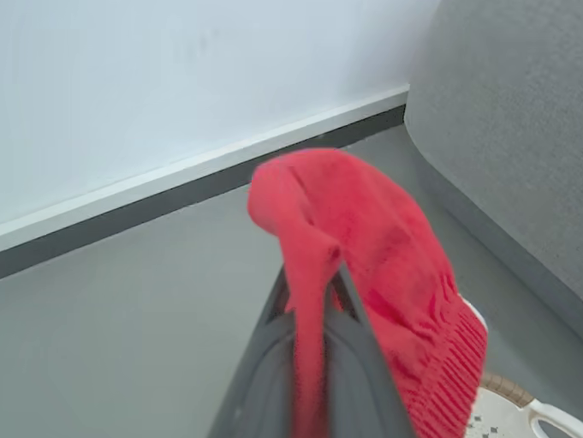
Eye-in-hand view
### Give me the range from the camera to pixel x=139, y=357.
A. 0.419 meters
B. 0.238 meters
A

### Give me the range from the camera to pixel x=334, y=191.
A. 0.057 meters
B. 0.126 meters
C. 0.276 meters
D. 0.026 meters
B

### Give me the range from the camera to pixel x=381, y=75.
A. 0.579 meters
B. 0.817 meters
A

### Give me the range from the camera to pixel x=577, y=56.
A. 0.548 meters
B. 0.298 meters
B

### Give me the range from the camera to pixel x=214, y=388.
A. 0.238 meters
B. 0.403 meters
B

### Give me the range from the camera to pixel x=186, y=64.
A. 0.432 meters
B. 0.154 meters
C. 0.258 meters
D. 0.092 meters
A

